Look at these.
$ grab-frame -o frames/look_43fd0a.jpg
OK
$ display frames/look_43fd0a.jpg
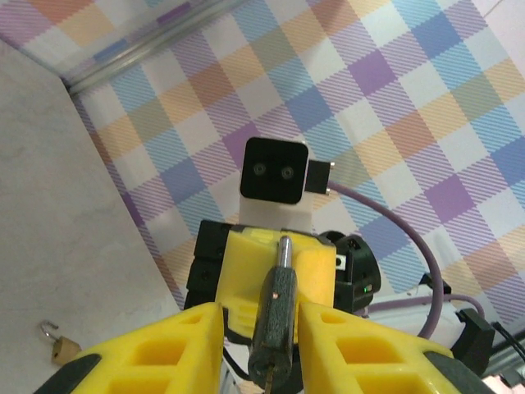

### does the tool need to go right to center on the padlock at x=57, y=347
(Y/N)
N

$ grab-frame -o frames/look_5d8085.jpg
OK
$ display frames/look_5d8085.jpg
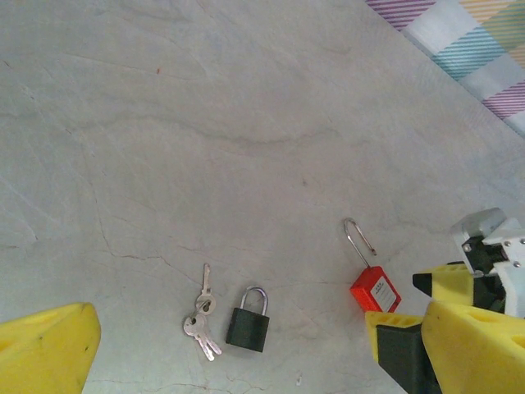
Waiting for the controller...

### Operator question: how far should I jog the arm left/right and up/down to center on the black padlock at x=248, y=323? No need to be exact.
Left by 8 millimeters, down by 132 millimeters

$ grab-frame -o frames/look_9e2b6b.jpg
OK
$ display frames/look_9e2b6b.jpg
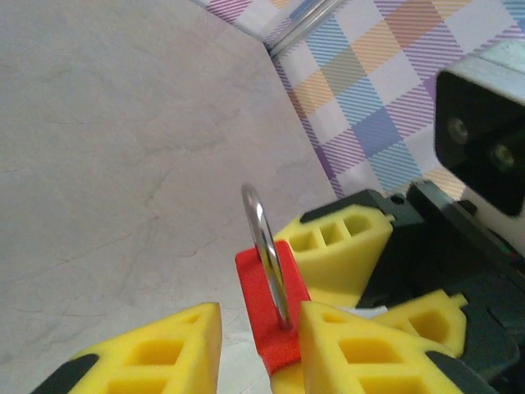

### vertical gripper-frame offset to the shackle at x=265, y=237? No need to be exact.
Up by 21 millimeters

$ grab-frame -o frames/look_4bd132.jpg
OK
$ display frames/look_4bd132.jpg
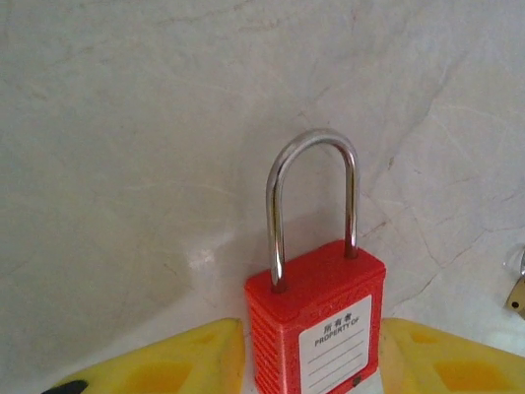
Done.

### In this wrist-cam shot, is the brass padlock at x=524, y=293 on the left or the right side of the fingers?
Right

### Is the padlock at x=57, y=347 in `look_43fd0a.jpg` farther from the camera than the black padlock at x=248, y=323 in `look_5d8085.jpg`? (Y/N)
Y

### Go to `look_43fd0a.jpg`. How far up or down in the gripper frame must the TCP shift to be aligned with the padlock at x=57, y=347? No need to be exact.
Down by 211 millimeters

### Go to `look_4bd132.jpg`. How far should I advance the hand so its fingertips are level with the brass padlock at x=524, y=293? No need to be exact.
Approx. 124 millimeters

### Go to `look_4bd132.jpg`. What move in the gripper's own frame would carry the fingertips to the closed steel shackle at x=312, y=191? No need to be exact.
Right by 1 millimeter, up by 22 millimeters, forward by 37 millimeters

